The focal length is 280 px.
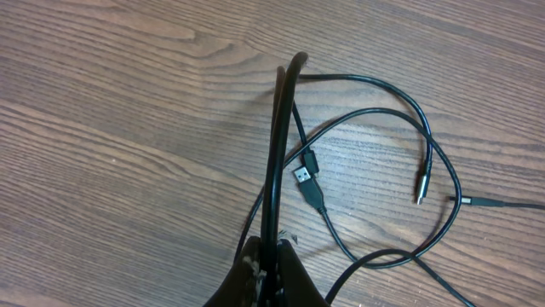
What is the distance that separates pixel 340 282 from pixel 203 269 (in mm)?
129

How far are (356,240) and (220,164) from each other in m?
0.148

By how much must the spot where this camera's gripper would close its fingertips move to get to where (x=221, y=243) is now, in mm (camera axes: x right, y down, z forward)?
(-47, 50, 164)

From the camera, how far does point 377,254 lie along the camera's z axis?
0.858ft

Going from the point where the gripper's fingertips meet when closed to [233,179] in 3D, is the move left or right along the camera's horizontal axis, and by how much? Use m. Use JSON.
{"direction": "left", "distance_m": 0.036}

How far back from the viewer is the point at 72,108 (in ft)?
0.861

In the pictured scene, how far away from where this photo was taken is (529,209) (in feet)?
0.879

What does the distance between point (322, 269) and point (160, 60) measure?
0.828 ft

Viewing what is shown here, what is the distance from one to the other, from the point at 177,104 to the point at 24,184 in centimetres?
16.1

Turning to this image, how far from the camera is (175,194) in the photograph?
260mm

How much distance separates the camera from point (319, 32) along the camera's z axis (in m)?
0.273

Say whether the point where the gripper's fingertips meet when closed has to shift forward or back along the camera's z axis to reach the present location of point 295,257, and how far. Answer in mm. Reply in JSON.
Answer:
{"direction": "back", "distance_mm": 18}

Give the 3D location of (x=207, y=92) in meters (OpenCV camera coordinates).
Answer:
(-0.064, -0.059, 0.267)

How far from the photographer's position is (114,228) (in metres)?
0.257

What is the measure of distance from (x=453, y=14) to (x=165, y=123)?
1.009 ft

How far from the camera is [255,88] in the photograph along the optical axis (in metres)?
0.268

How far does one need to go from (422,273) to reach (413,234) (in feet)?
0.125

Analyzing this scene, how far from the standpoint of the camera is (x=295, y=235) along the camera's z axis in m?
0.261

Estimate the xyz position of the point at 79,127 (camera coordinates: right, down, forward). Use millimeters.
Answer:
(-185, -25, 262)

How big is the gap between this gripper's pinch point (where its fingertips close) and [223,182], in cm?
17.3

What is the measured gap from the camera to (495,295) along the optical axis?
262mm

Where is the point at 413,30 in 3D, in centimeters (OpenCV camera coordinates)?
(14.1, -12.5, 27.6)
